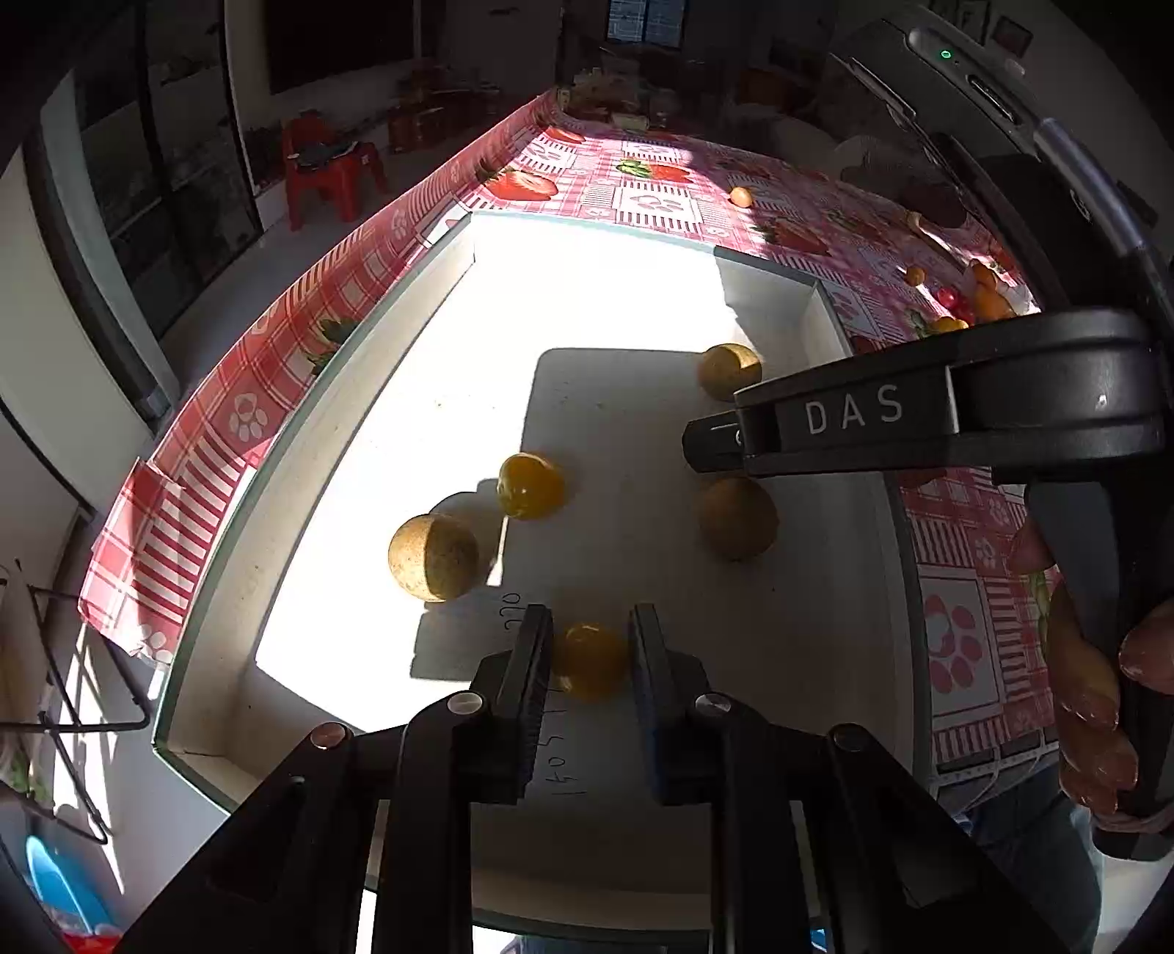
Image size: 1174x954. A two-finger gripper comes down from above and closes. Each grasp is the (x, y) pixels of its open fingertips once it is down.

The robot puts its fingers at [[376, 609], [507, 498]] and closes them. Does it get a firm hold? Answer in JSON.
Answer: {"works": false, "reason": "blocked"}

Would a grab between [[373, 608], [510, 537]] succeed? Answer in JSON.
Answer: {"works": true}

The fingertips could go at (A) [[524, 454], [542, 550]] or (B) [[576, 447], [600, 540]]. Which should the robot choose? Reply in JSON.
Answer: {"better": "A", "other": "slips"}

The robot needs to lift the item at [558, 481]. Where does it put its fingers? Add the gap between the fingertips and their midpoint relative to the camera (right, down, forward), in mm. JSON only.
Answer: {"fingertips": [[466, 501], [596, 496]], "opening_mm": 44, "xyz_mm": [-20, -1, 150]}

